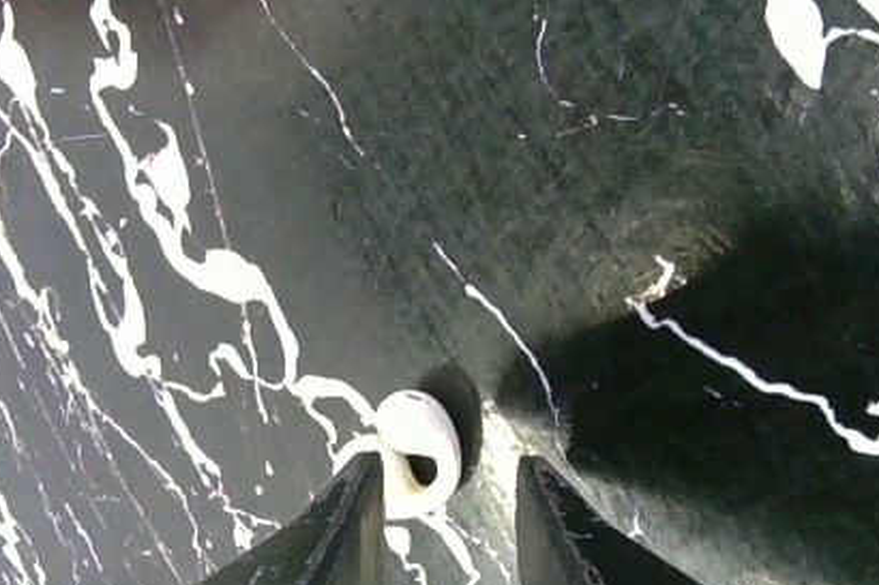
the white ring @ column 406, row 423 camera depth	16.5 cm
